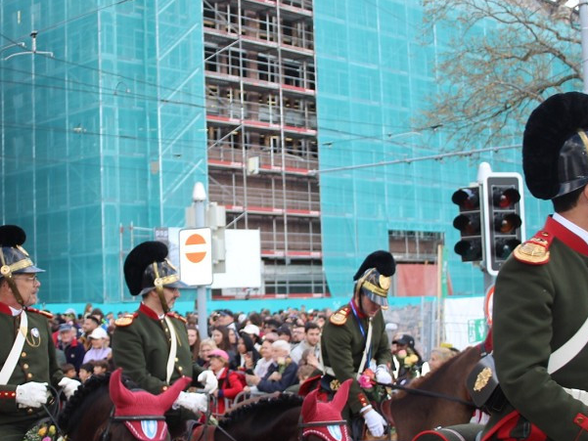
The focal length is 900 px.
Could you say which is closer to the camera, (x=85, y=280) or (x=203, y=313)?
(x=203, y=313)

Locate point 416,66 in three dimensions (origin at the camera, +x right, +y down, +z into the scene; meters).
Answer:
(6.09, -7.68, 45.14)

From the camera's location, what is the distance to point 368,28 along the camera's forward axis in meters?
43.5

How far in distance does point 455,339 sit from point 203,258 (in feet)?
19.7

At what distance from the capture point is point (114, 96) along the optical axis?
35.0m

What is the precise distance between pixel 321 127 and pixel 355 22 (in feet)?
18.3

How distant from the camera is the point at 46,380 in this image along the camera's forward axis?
21.3 feet

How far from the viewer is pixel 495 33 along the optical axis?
30338 mm

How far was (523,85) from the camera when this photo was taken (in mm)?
27213

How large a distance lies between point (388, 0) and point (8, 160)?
64.8 feet

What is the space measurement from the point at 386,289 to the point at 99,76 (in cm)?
2811

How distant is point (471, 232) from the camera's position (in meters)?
10.9

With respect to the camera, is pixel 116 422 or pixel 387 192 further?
pixel 387 192

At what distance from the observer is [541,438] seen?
348cm

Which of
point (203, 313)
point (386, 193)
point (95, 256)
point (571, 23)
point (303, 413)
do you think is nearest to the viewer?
point (303, 413)

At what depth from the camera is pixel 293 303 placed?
114 feet

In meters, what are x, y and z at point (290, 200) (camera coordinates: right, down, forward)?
(-0.21, -1.00, 45.86)

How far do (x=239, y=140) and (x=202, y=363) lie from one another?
3172 centimetres

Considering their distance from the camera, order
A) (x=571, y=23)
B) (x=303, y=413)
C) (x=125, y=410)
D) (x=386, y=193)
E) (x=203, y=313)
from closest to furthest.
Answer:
(x=125, y=410)
(x=303, y=413)
(x=203, y=313)
(x=571, y=23)
(x=386, y=193)

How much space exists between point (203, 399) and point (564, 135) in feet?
12.8

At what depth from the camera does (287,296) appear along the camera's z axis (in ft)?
130

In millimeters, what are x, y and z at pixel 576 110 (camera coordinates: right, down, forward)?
(1132, -444, 3661)
